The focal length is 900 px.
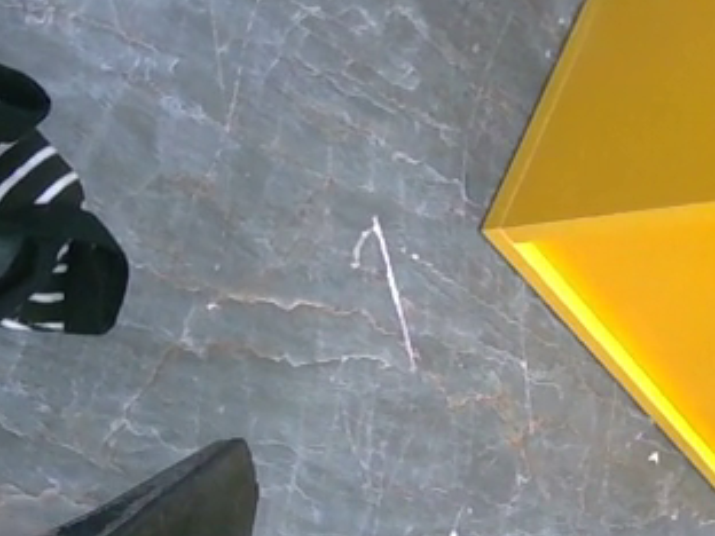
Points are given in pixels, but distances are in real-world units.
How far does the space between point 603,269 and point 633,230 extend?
5.0 centimetres

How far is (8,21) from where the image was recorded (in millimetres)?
299

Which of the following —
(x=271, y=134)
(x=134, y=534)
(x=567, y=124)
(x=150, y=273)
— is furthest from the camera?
(x=567, y=124)

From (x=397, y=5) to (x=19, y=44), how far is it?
167 mm

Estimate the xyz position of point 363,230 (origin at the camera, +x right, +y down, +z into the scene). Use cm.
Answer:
(0.3, -1.5, 38.3)

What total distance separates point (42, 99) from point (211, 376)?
0.369ft

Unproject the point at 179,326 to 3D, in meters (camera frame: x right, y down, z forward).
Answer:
(-0.060, 0.021, 0.326)

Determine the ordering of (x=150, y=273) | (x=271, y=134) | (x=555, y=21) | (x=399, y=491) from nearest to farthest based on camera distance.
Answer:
(x=150, y=273), (x=271, y=134), (x=399, y=491), (x=555, y=21)

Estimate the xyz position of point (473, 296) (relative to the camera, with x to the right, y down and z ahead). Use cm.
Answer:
(5.5, 1.4, 42.4)

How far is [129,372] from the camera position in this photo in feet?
1.02

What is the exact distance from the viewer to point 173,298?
325 mm

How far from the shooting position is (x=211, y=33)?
0.34 m

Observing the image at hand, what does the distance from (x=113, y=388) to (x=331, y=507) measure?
0.10 metres

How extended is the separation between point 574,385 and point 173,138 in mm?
251

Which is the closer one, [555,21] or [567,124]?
[567,124]

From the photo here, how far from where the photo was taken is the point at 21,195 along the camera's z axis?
272 mm

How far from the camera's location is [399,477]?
385 millimetres

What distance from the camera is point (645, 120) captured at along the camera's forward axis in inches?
15.59

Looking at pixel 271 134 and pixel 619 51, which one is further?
pixel 619 51

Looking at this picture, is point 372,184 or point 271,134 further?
point 372,184

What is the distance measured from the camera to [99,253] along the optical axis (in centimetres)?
29.1

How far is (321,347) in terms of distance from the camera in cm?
36.4

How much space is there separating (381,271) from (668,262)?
0.13 metres
